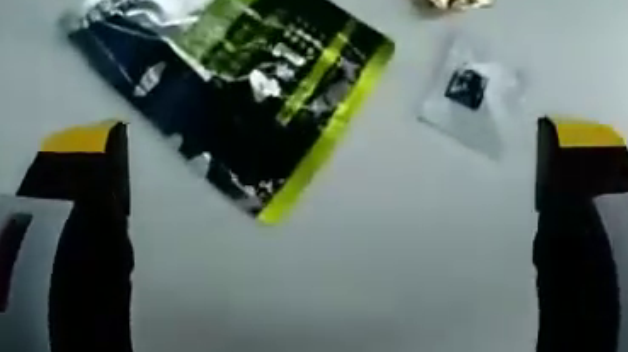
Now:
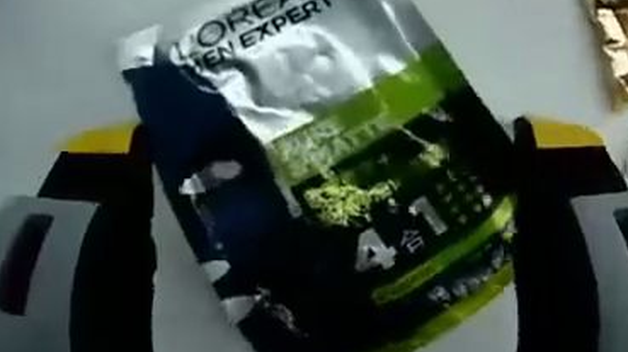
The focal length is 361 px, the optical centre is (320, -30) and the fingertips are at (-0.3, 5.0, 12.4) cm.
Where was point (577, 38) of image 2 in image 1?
out of view
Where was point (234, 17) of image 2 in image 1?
out of view
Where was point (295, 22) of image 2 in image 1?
out of view
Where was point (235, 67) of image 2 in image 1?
[141, 7]
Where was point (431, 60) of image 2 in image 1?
out of view
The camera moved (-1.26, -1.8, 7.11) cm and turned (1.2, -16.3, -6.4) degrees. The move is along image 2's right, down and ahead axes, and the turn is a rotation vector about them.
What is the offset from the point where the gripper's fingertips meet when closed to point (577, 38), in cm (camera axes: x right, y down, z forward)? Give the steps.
Match in image 1: out of view, so can't triangulate
Estimated depth ≈ 13.3 cm
Right of the camera ≈ 11.8 cm
Down from the camera ≈ 3.1 cm
Offset = (right, down, depth) - fingertips = (11.8, 3.1, 13.3) - (-0.3, 5.0, 12.4) = (12.1, -1.9, 0.9) cm
If I closed now, would that point be between the fingertips? no
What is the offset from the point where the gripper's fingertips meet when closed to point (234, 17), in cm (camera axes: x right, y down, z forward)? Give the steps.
Match in image 1: out of view, so can't triangulate
Estimated depth ≈ 14.4 cm
Right of the camera = (x - centre x) · depth / focal length = (234 - 320) · 14.4 / 361 = -3.4 cm
Down from the camera = (y - centre y) · depth / focal length = (17 - (-30)) · 14.4 / 361 = 1.9 cm
Offset = (right, down, depth) - fingertips = (-3.4, 1.9, 14.4) - (-0.3, 5.0, 12.4) = (-3.1, -3.1, 2.0) cm
If I closed now, would that point be between the fingertips? no
